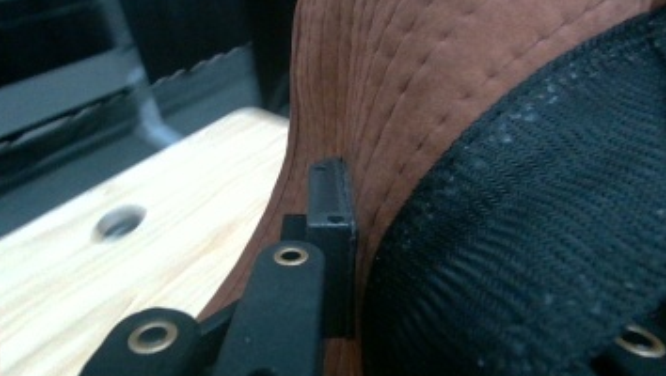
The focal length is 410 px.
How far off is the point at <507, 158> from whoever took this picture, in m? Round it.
0.07
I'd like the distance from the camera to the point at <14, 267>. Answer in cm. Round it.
38
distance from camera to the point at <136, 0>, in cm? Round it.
191
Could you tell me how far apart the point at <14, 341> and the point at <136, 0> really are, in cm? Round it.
202
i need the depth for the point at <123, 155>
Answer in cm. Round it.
167
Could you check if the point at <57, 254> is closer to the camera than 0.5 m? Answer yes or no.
yes
